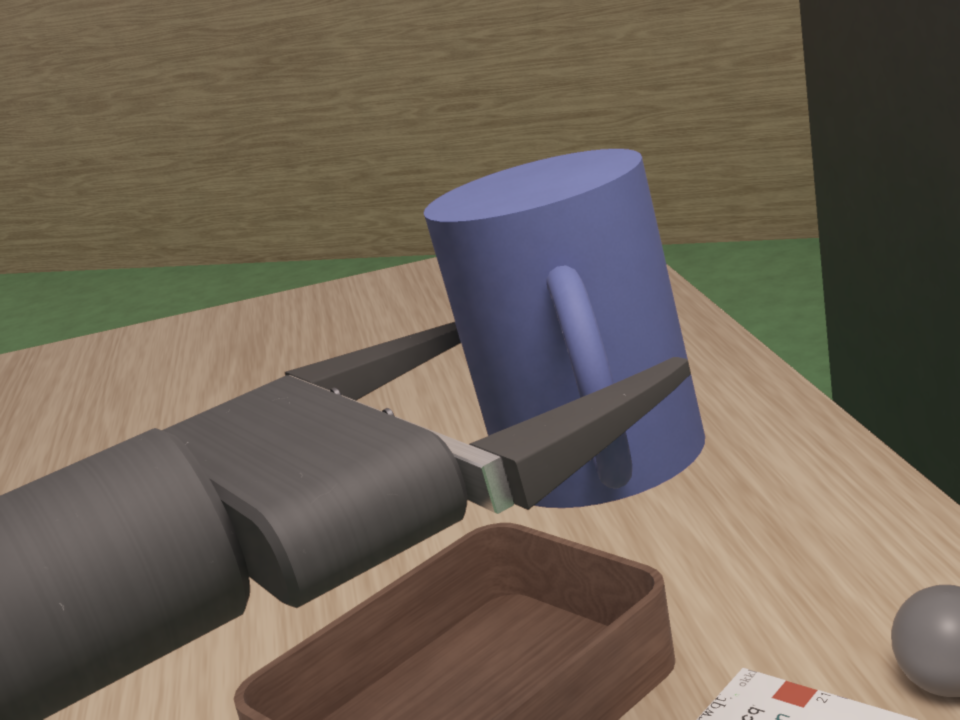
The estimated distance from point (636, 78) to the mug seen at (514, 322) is 10 feet.
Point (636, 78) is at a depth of 11 feet.
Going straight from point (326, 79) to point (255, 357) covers 8 feet.
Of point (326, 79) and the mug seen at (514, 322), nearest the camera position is the mug seen at (514, 322).
